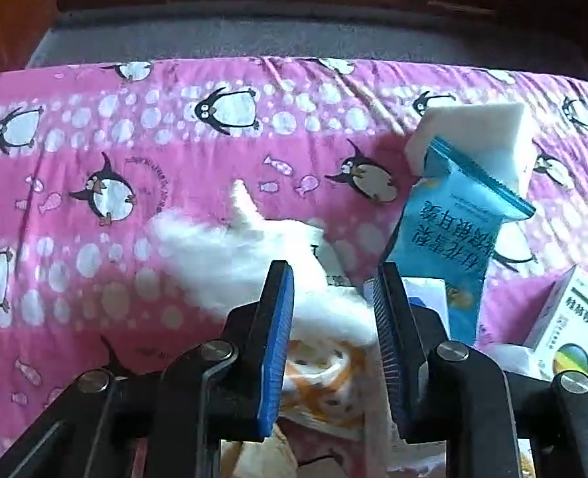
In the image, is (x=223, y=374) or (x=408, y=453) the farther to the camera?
(x=408, y=453)

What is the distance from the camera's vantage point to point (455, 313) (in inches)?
9.35

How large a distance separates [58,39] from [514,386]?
1428 mm

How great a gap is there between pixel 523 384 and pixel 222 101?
308 millimetres

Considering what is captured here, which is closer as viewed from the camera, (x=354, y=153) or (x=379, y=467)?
(x=379, y=467)

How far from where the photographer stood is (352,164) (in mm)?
307

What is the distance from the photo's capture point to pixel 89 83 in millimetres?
316

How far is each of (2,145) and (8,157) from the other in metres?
0.02

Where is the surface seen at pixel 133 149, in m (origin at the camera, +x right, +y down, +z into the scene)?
(-0.124, -0.065, 0.291)

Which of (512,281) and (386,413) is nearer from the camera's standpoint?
(386,413)

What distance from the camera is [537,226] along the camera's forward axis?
29.6cm

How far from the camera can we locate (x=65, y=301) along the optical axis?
0.771ft

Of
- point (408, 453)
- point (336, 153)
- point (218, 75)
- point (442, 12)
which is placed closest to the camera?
point (408, 453)

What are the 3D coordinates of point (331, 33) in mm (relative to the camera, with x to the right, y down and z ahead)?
(113, -657, 1195)

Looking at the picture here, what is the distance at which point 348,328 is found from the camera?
0.19 metres

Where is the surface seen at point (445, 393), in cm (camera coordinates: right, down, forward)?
(2.9, 3.2, 7.5)

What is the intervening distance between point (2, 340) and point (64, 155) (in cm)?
14.9

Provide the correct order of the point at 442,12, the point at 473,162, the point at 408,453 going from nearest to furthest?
the point at 408,453 < the point at 473,162 < the point at 442,12

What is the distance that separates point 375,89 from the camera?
0.35m

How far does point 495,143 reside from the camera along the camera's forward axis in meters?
0.24

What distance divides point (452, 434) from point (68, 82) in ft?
1.26

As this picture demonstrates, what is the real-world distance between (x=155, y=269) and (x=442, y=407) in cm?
21.7

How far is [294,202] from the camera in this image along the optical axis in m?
0.29
